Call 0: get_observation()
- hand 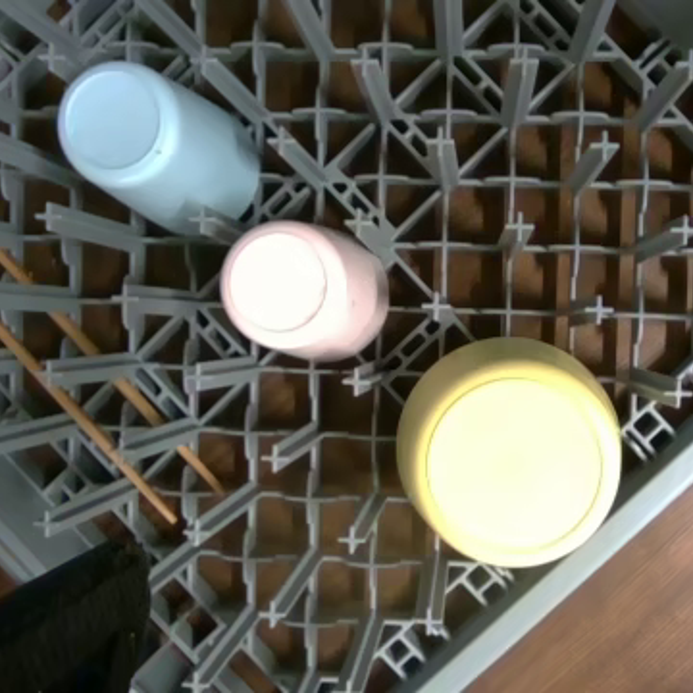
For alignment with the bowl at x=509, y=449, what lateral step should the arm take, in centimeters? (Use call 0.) I'd say 3.0 centimetres right.
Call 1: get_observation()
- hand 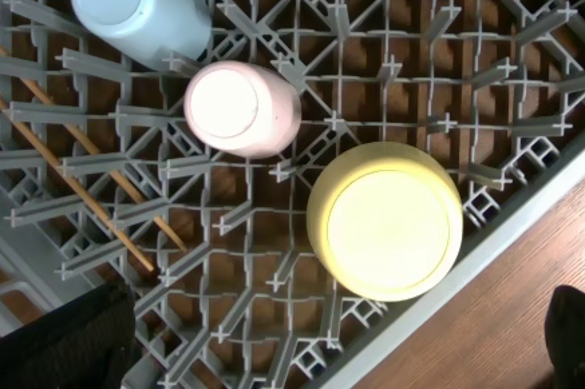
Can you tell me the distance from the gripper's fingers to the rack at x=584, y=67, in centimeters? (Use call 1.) Around 36.3 centimetres, I'd say.
